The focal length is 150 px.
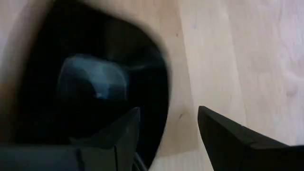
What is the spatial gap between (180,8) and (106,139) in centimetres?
12.0

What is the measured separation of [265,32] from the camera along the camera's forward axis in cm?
14.5

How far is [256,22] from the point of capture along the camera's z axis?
144 mm

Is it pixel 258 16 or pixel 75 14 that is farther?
pixel 258 16

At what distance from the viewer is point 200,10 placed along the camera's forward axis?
0.442ft

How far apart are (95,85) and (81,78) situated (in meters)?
0.011

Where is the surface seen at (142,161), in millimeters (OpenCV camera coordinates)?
(-8, 54, 110)

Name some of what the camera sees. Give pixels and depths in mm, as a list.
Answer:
- black dish [95, 90]: 109 mm

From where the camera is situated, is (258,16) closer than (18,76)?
No

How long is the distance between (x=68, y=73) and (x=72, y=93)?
14 mm

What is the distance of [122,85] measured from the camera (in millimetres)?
113

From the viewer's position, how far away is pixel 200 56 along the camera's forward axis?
5.09 inches

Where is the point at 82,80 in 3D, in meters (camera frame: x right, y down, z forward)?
(-0.049, -0.004, 0.108)

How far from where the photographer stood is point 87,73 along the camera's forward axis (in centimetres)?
10.9

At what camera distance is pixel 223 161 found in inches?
2.90

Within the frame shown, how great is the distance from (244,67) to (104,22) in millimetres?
124

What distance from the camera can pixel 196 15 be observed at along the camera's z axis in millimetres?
133

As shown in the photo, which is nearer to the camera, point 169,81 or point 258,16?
point 169,81
